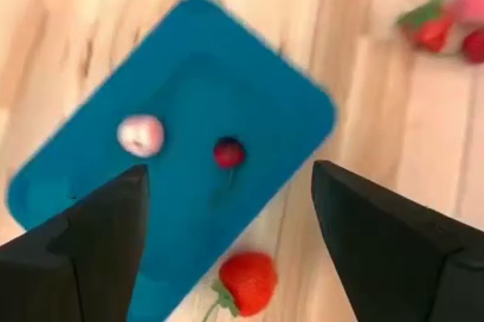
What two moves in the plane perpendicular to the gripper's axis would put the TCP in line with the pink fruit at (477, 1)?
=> Right: 7.8 inches, up: 1.5 inches.
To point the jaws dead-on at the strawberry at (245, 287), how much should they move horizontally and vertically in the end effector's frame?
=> Right: 0.9 inches, down: 5.3 inches.
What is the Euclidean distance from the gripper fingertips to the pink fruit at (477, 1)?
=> 10.9 inches.
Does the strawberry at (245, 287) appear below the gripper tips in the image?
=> Yes.
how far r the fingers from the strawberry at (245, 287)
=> 6.7 inches.
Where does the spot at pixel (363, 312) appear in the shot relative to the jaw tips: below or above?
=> Below.
